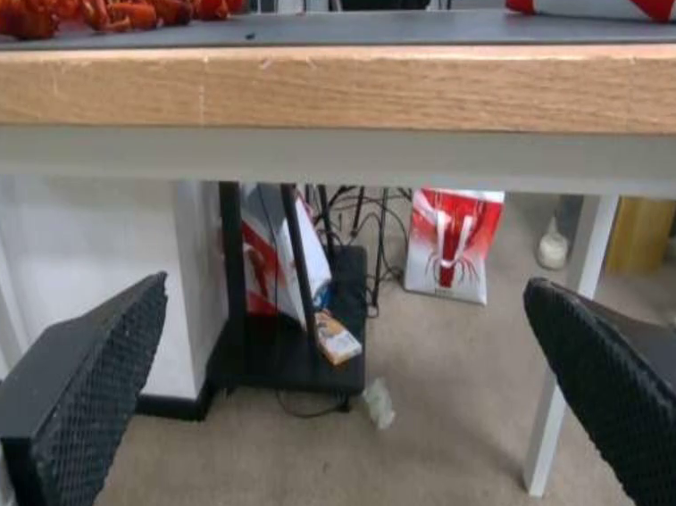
### Camera distance of point (557, 139)?
1: 18.1 cm 2: 8.9 cm 3: 75.1 cm 4: 36.9 cm
1

### Tell me how far into the scene point (287, 278) sits, measured from the camera.
1: 1340.5 cm 2: 278.2 cm 3: 126.7 cm 4: 610.6 cm
3

### Depth estimate for point (259, 204), please.
1: 70.7 cm 2: 123.0 cm 3: 213.8 cm
2

### Which one is farther, camera-wise: point (285, 78) or point (292, 235)?
1: point (285, 78) 2: point (292, 235)
2

### Camera-to-point (246, 357) range?
1: 60.0 cm 2: 119.7 cm
2

### What's the distance from my viewpoint to point (4, 359)?
1: 95.7 cm 2: 64.0 cm
1

### How far off is point (292, 235) from point (4, 359)?
1: 39.4 cm 2: 72.1 cm
2

